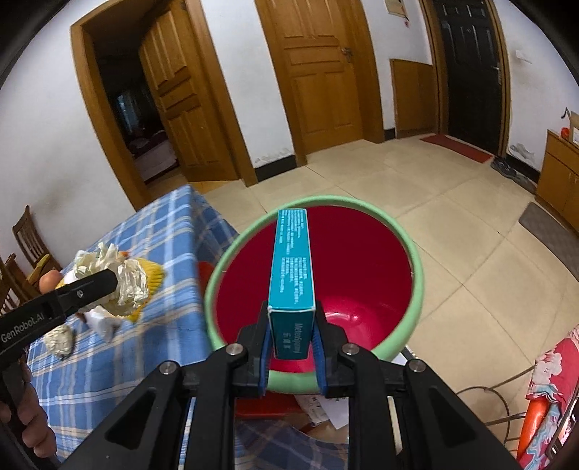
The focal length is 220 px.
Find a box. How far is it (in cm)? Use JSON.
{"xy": [292, 299], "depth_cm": 9.3}
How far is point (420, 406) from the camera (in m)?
0.04
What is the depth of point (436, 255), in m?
0.83
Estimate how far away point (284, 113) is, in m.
1.44
